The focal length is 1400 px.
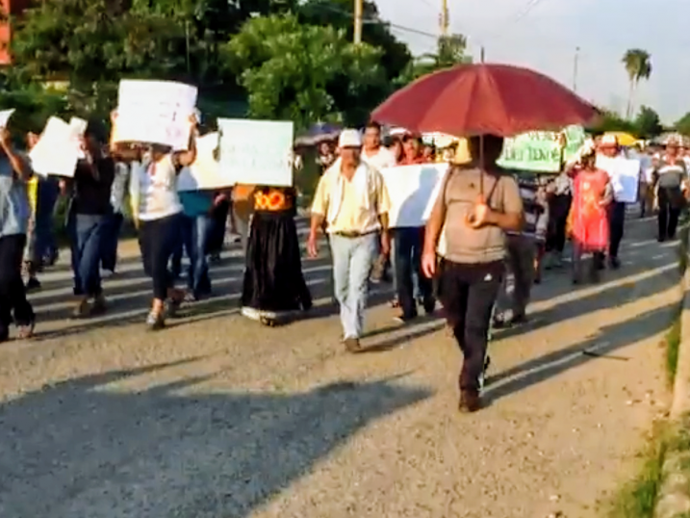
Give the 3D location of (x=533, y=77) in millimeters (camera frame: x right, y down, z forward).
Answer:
(1192, -1147, 8824)

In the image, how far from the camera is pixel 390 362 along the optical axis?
409 inches

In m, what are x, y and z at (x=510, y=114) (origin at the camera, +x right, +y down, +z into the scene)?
(1.00, -0.87, 8.41)

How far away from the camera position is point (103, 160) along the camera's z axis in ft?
40.9

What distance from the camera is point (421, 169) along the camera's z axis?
41.3 ft

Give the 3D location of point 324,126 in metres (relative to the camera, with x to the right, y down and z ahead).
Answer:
(-0.33, -2.17, 22.90)

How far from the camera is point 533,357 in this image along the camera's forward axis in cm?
1069

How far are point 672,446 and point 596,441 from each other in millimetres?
544

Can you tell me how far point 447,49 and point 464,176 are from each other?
121 feet

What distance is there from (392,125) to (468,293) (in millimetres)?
1218

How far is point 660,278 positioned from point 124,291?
22.3 feet

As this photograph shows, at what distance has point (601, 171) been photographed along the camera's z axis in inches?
679

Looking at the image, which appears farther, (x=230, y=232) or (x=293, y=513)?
(x=230, y=232)

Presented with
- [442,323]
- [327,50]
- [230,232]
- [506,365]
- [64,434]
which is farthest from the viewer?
[327,50]

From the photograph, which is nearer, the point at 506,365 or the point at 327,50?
the point at 506,365

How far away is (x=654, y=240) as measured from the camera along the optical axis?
23.9m

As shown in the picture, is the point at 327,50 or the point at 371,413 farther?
the point at 327,50

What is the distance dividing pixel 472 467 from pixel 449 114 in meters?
2.33

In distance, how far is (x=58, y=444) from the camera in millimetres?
7694

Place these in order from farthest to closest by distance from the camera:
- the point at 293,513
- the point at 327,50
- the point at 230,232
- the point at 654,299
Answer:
1. the point at 327,50
2. the point at 230,232
3. the point at 654,299
4. the point at 293,513

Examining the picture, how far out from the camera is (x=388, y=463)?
735cm

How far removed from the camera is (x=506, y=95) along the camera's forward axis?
28.1ft

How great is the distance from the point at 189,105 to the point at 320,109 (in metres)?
17.0
